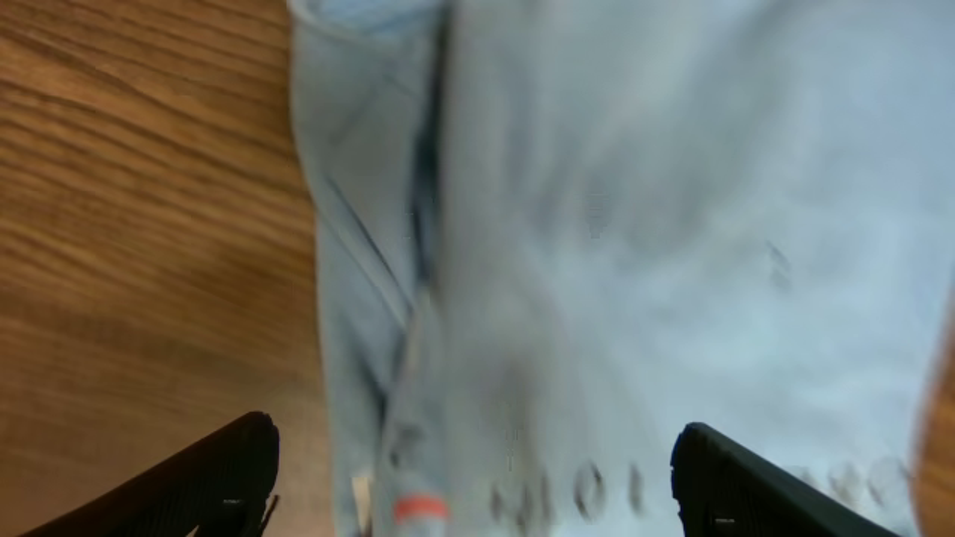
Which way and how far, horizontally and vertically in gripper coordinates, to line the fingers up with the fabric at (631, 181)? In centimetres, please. To line the gripper up with the fabric at (631, 181) in its own frame, it should move 5.1 centimetres to the right and 2.8 centimetres up.
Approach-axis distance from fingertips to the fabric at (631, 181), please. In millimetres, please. The remaining forward travel before the fingers are even with the fabric at (631, 181) is 86 millimetres.
